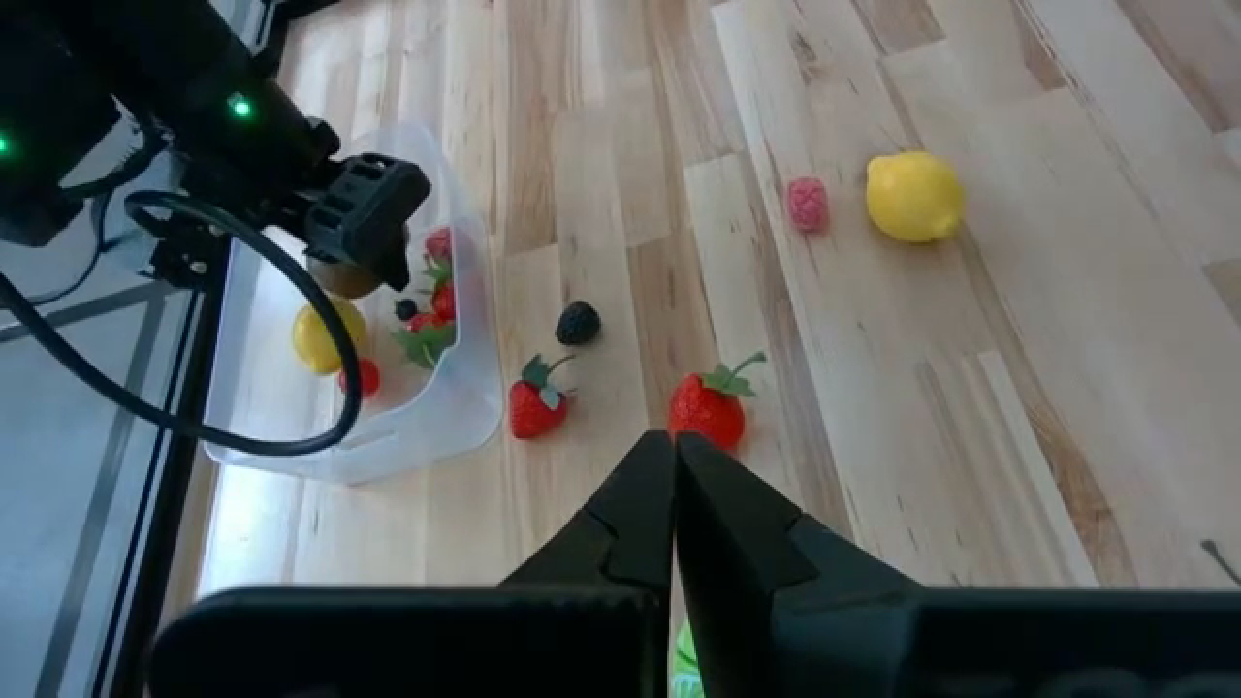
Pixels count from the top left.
To approach the pink berry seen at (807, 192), should a gripper at the image's centre head right or left in the picture? Answer: right
If the lemon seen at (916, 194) had to be moved to sit on the centre marker, should it go left or right? Answer: left
If the gripper is at the image centre, which way, left or right, must it move in the image to reach the lemon? Answer: right
Say the pink berry is blown rightward. Does it drift toward the edge or the middle of the image? Answer: the edge
